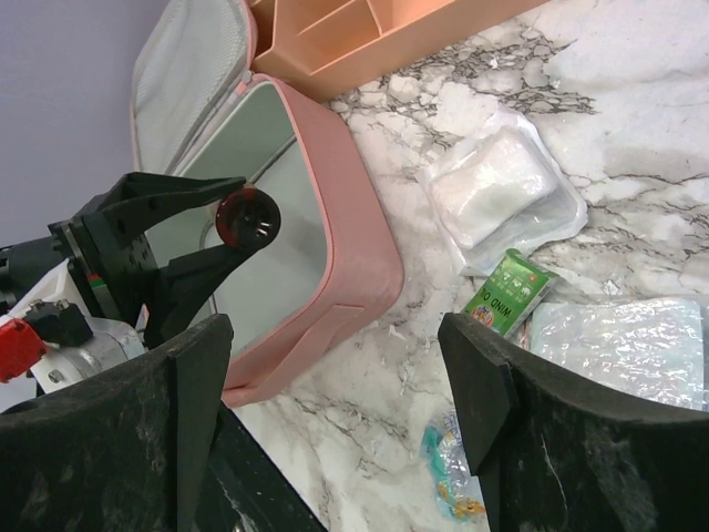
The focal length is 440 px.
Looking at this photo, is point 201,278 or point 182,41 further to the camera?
point 182,41

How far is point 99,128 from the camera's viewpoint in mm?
605

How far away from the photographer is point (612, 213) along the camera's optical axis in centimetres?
26.5

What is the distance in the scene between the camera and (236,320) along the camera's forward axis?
0.473 m

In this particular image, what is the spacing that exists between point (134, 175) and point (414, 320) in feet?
0.734

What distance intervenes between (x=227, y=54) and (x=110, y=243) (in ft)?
0.816

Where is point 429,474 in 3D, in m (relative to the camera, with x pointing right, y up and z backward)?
(0.052, -0.149, -0.312)

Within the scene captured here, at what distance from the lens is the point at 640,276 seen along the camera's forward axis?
0.822ft

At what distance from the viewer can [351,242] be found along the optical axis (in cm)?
30.7

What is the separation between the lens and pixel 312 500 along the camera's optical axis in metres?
0.376

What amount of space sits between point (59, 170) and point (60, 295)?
50.3 cm

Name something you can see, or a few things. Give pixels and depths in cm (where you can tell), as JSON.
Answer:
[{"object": "small green box", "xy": [507, 290], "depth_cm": 27.6}, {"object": "clear packet", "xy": [499, 194]}]

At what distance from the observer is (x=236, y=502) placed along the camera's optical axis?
1.421ft

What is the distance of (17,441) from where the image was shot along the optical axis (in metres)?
0.053

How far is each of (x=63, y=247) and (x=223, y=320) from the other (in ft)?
0.421

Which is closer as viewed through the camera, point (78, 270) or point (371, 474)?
point (78, 270)

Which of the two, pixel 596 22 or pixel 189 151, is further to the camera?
pixel 189 151

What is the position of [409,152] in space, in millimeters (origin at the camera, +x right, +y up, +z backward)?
(45, 98, -371)
